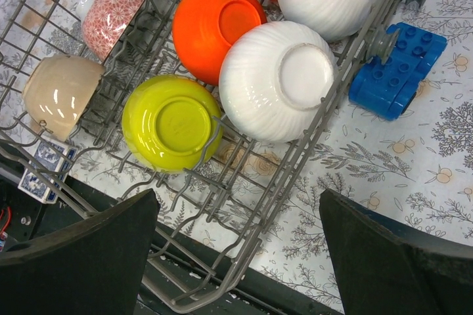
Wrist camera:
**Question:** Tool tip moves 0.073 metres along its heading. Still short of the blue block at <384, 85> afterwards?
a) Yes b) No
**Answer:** a

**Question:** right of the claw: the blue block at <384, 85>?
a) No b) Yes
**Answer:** b

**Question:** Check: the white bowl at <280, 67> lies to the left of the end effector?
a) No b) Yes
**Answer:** a

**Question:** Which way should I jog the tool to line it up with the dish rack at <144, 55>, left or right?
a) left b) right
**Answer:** a

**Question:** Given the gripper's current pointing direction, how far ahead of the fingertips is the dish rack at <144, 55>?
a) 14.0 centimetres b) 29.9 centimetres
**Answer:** b

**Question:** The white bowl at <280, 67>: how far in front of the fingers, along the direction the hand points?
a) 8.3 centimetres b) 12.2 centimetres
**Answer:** b

